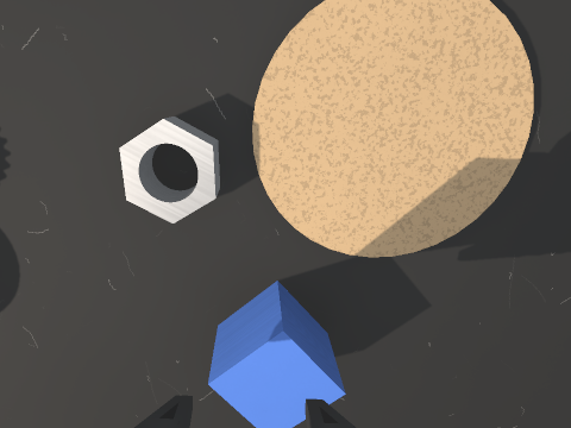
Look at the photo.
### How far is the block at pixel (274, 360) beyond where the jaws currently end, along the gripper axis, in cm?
About 1.9cm, forward only.

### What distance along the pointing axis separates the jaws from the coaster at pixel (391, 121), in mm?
About 51mm.

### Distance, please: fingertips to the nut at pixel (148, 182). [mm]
Around 81mm to the nut at pixel (148, 182).

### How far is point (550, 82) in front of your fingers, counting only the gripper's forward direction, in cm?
Roughly 5.4cm.

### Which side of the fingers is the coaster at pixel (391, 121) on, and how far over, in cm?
About 5.1cm right, I think.

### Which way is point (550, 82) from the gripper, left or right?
My answer: right.

